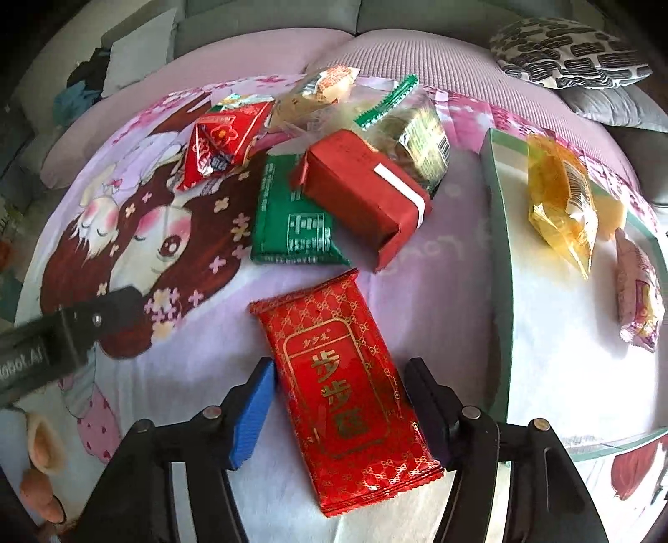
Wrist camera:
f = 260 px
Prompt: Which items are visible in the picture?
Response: Snack packets, a tray, a printed cloth, gripper jaws, a sofa and cushions.

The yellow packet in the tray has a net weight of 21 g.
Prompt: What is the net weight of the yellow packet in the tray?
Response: The net weight of the yellow packet is 21 g.

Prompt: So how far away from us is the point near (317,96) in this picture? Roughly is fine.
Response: roughly 16 centimeters

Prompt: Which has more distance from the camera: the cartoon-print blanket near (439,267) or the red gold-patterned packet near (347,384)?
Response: the cartoon-print blanket

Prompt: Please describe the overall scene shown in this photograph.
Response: Several brightly coloured snack packets lie on a surface covered with a pink and white cartoon-print cloth, beside a white tray with a green rim. Black gripper jaws reach in from the bottom of the picture around a red packet. A sofa with cushions is visible in the background.

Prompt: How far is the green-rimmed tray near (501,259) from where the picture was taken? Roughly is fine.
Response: roughly 12 centimeters

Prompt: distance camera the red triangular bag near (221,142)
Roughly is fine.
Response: roughly 14 centimeters

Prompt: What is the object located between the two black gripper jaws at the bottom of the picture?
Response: It is a red packet with gold patterning and Chinese characters.

